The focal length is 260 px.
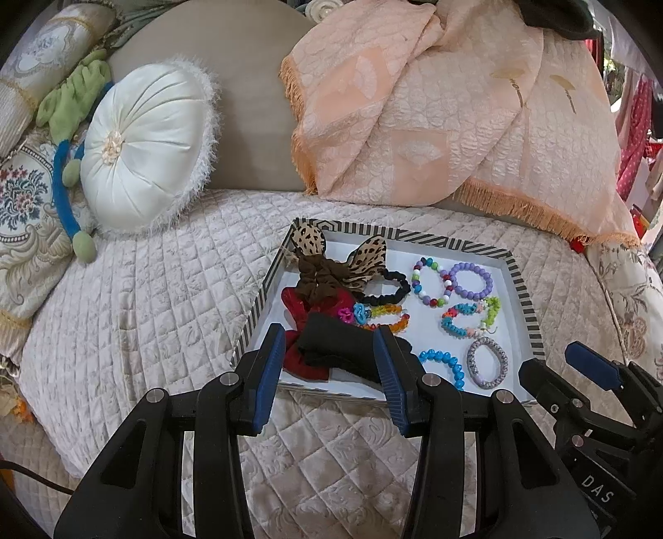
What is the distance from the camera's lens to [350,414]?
213 millimetres

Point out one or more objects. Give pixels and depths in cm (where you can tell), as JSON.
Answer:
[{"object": "dark red scrunchie", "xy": [307, 361], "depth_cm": 21.9}, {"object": "black cloth band", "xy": [340, 344]}]

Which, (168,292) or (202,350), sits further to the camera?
(168,292)

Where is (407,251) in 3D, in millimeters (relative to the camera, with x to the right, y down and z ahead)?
(114, -30, 353)

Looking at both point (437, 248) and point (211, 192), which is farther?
point (211, 192)

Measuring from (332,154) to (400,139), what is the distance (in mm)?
121

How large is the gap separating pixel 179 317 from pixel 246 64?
462 millimetres

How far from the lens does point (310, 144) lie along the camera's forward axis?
0.382m

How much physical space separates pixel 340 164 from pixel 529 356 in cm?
40.5

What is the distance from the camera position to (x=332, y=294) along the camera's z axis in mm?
259

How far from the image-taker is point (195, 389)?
0.225 m

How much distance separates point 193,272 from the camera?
34.3 cm

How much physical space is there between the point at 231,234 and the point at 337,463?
1.185 feet

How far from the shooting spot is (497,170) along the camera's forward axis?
13.46 inches

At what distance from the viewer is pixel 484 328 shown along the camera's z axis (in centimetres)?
25.9

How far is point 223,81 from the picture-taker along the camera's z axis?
36.9 centimetres

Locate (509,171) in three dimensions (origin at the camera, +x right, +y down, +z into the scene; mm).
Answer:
(316, -175, 336)

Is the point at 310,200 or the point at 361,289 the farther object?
the point at 310,200
